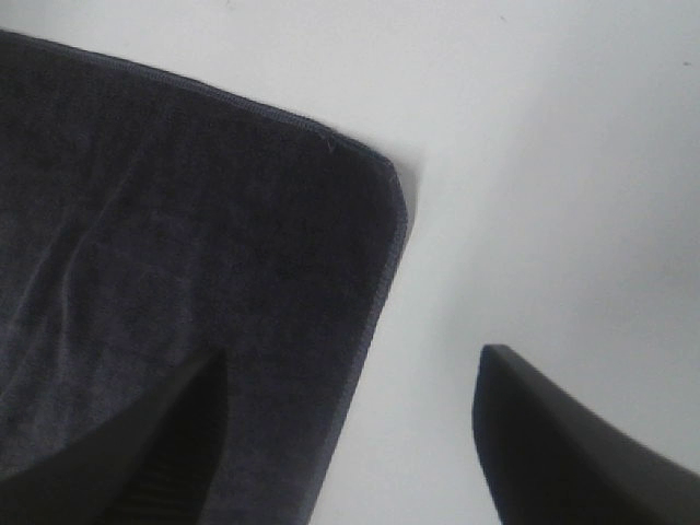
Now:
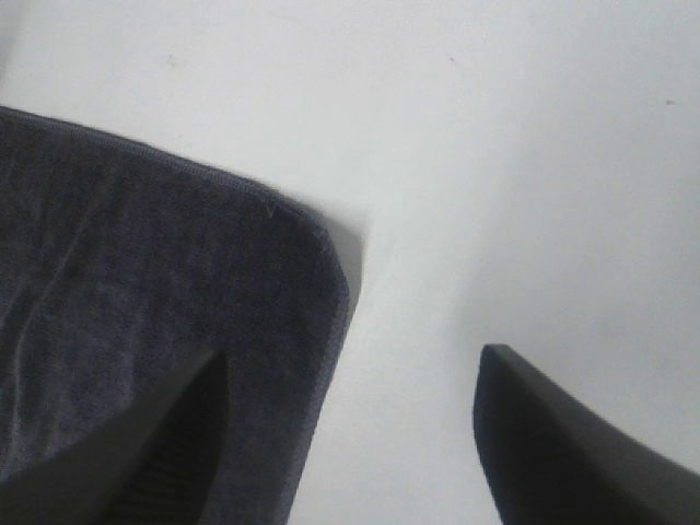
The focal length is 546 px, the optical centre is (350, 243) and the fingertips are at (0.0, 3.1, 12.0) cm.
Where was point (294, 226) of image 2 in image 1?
[354, 161]
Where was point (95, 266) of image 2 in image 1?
[150, 197]
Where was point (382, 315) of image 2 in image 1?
[436, 241]
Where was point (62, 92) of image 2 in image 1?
[111, 28]
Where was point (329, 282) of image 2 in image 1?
[387, 212]
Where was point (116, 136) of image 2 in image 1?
[170, 73]
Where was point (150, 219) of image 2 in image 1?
[208, 152]
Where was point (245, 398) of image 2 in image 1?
[305, 316]
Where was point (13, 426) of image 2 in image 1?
[61, 350]
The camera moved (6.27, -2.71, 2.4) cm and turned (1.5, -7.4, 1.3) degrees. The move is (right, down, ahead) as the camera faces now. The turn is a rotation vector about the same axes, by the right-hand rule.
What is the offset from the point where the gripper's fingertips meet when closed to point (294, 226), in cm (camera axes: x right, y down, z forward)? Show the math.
Match in image 1: (354, 161)
Lens distortion: small
Without the rotation = (354, 161) rotated by (-1.5, 7.4, -1.3) degrees = (423, 174)
Shift in x = 423 - 294 = 129 px
Pixels from centre = 423 - 350 = 73 px
Depth = (focal length * move right - pixels from centre * move ahead) / shift = (546 * 6.27 - 73 * 2.4) / 129 = (3423.42 - 175.2) / 129 = 3248.22 / 129 = 25.2 cm
Right of the camera = (x - centre x) * depth / focal length = (294 - 350) * 25.2 / 546 = -2.6 cm
Down from the camera = (y - centre y) * depth / focal length = (226 - 243) * 25.2 / 546 = -0.8 cm
From the fingertips = (right, down, depth) - fingertips = (-2.6, -0.8, 25.2) - (0.0, 3.1, 12.0) = (-2.6, -3.9, 13.2) cm
Between the fingers? no
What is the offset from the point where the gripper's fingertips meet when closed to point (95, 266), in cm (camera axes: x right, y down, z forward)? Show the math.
Match in image 1: (150, 197)
Lens distortion: small
Without the rotation = (150, 197) rotated by (-1.5, 7.4, -1.3) degrees = (226, 216)
Shift in x = 226 - 95 = 131 px
Pixels from centre = 226 - 350 = -124 px
Depth = (focal length * move right - pixels from centre * move ahead) / shift = (546 * 6.27 - (-124) * 2.4) / 131 = (3423.42 - (-297.6)) / 131 = 3721.02 / 131 = 28.4 cm
Right of the camera ≈ -13.1 cm
Down from the camera ≈ 1.2 cm
From the fingertips = (right, down, depth) - fingertips = (-13.1, 1.2, 28.4) - (0.0, 3.1, 12.0) = (-13.1, -1.9, 16.4) cm
Between the fingers? no
